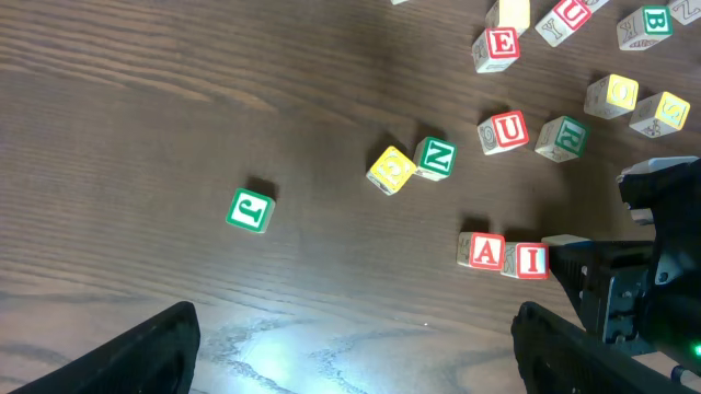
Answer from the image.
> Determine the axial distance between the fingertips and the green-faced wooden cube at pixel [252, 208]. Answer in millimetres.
186 millimetres
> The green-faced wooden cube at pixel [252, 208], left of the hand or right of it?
left
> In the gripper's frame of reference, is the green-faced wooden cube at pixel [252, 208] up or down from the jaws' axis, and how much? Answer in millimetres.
64 millimetres down
